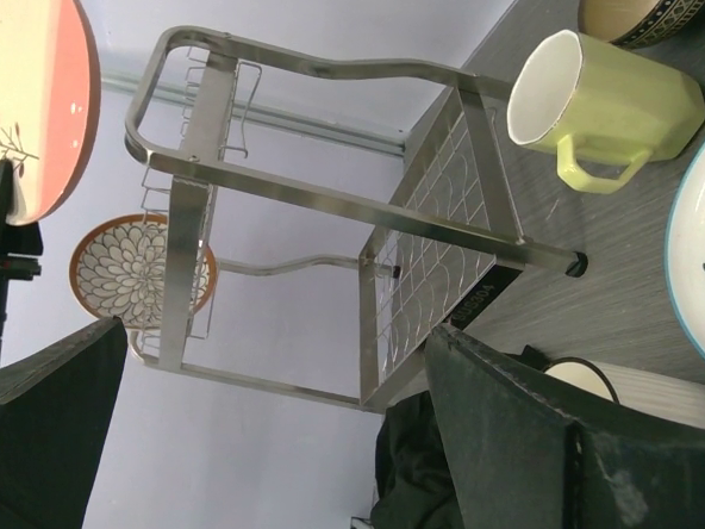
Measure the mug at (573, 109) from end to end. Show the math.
True size ≈ 12.5 cm
Edges: (513, 87), (681, 150)
Size in pixels = sqrt((681 - 513)^2 + (150 - 87)^2) = 179 px
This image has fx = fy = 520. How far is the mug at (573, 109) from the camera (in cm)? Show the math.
Distance from the camera = focal length * true size / size in pixels = 520 * 12.5 / 179 = 36.3 cm
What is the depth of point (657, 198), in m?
0.388
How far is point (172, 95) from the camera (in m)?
1.026
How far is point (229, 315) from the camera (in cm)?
93.7
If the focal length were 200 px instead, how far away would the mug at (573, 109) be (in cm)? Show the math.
Distance from the camera = focal length * true size / size in pixels = 200 * 12.5 / 179 = 14.0 cm
